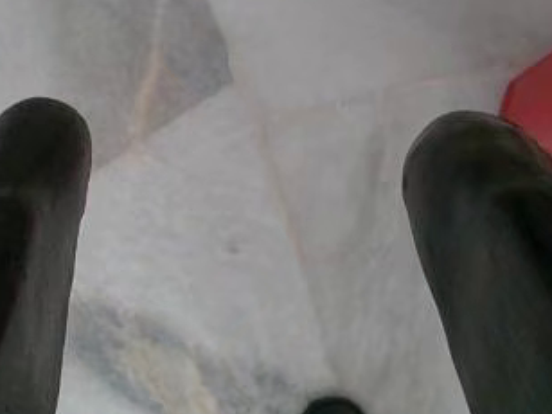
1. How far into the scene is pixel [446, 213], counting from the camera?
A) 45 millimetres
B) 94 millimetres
B
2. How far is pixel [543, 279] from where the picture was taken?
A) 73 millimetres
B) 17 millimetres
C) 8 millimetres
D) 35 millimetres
A
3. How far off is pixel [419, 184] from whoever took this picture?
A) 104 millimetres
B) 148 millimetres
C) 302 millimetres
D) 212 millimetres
A
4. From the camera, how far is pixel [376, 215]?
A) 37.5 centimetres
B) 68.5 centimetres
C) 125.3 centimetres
B
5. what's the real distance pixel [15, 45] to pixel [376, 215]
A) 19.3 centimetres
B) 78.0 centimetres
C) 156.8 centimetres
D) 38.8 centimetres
D
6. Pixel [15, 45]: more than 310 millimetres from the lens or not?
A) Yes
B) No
A
